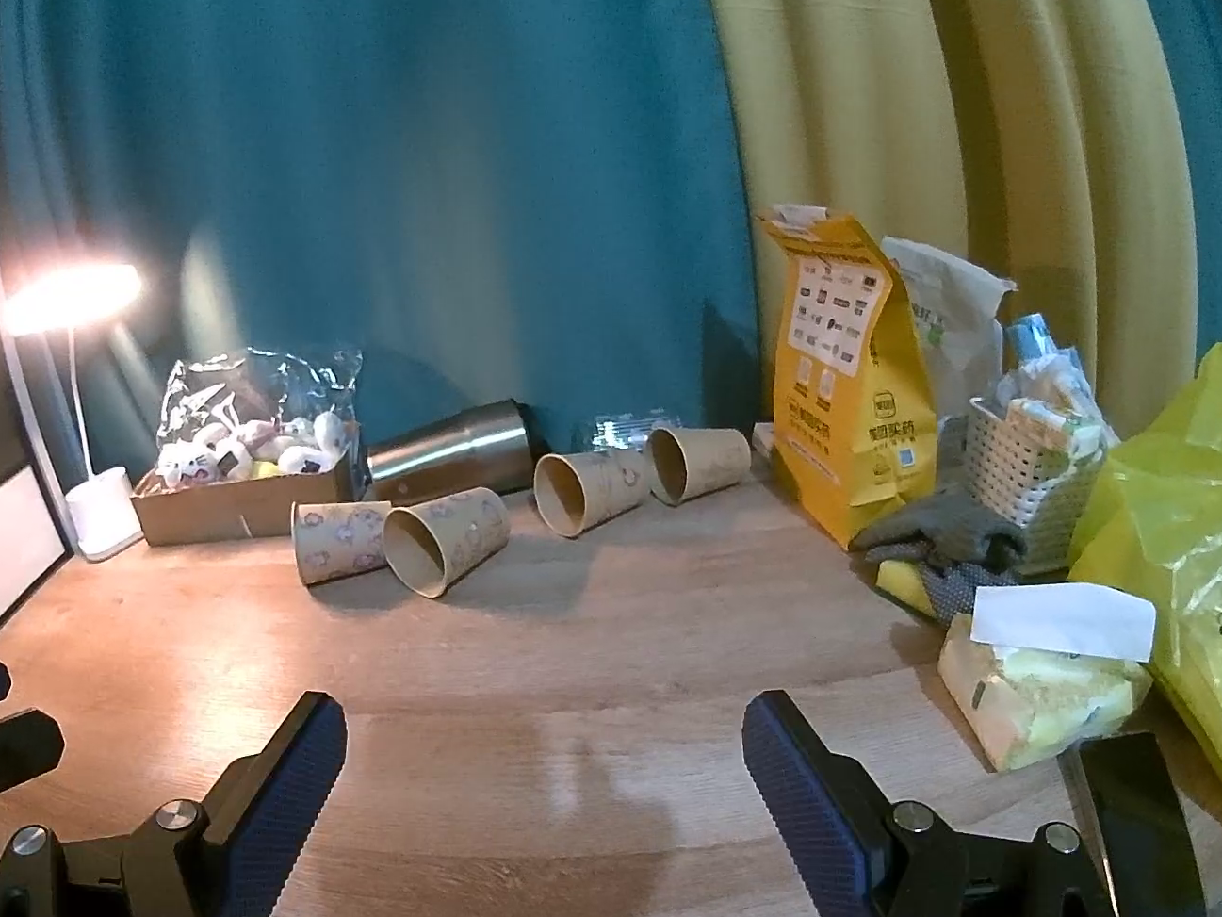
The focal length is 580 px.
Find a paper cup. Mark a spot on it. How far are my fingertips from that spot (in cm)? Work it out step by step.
Where the fingertips would meet: at (551, 698), depth ≈ 12.9 cm
Paper cup: at (455, 534), depth ≈ 41.4 cm
Ahead = object depth − fingertip depth = 41.4 − 12.9 = 28.5 cm
Right of the fingertips ≈ -6.7 cm
Down from the fingertips ≈ -3.9 cm
Total distance = √(ahead² + right² + down²) = √(28.5² + (-6.7)² + (-3.9)²) = 29.5 cm
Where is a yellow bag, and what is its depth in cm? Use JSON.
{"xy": [853, 402], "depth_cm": 36.9}
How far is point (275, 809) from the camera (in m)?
0.080
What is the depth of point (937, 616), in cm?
31.5
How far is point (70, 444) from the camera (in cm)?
54.6
